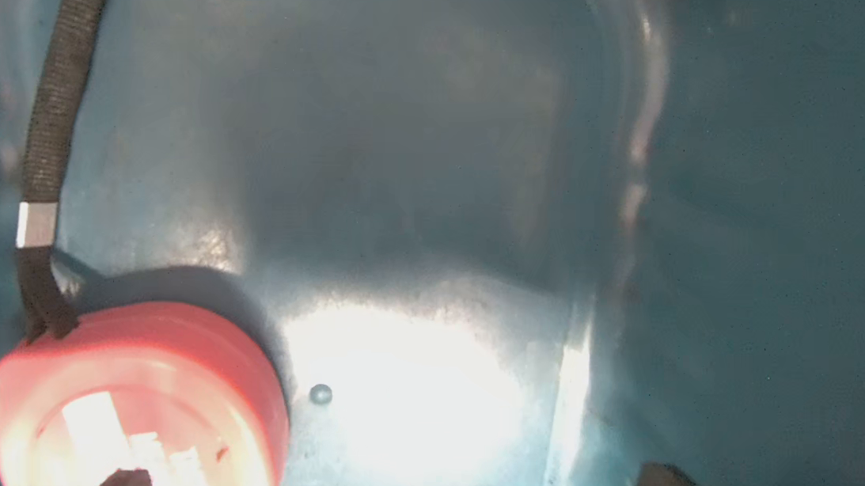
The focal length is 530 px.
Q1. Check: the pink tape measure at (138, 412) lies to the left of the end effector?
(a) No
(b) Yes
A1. b

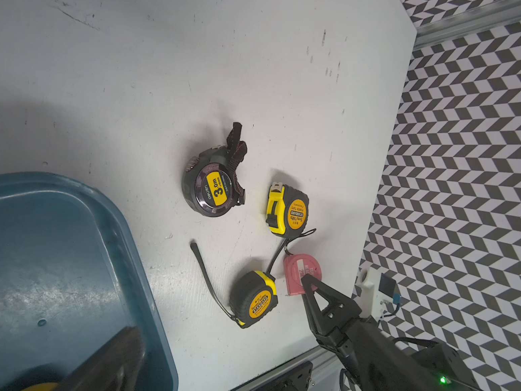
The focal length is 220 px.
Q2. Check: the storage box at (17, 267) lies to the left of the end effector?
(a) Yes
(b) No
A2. a

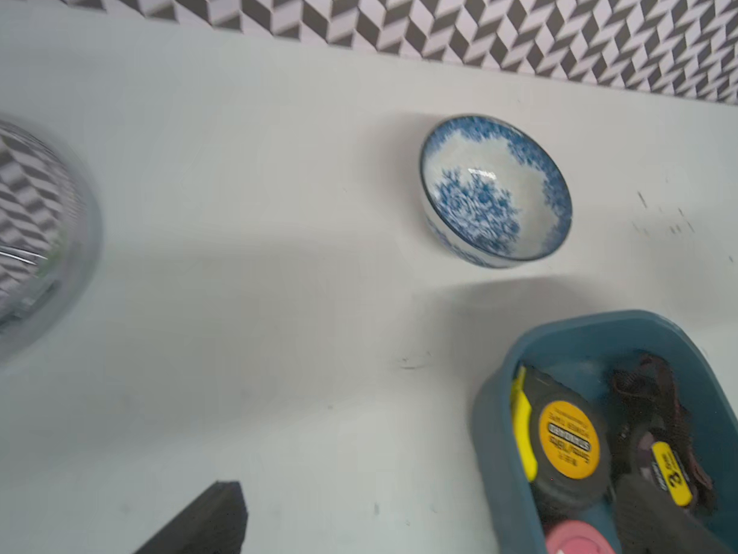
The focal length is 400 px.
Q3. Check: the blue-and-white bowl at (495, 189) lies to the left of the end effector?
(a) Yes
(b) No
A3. b

